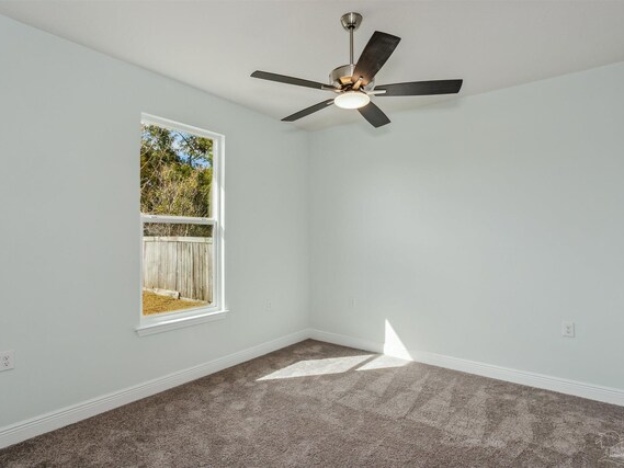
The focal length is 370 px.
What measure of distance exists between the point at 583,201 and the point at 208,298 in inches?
131

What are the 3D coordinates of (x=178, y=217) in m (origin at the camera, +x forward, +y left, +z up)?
(3.25, 1.18, 0.15)

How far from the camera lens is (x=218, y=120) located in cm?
353

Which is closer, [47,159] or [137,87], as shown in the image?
[47,159]

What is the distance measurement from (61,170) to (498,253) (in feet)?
11.6

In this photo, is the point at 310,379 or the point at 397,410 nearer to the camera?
the point at 397,410

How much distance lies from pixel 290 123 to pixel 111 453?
347 cm

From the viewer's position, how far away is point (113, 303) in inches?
108

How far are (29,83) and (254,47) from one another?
1462 millimetres

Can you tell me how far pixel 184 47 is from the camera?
258cm

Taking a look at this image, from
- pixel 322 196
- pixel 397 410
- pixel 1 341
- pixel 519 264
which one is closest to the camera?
pixel 1 341

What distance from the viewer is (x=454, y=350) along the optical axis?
3586 mm

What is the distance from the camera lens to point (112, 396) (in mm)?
2695

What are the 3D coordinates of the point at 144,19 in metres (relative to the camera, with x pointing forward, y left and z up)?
(2.24, 1.02, 1.31)

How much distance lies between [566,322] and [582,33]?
2.13 metres

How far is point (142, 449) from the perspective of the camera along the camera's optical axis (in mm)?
2202

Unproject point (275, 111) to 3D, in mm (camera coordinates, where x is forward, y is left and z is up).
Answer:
(3891, 382, 1292)

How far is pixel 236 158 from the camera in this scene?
3728 mm

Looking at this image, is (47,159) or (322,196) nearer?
(47,159)

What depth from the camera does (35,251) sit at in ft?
7.69

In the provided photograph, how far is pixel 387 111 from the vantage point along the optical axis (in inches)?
154

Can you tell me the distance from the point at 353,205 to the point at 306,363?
71.2 inches

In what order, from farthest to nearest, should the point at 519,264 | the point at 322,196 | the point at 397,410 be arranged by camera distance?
1. the point at 322,196
2. the point at 519,264
3. the point at 397,410
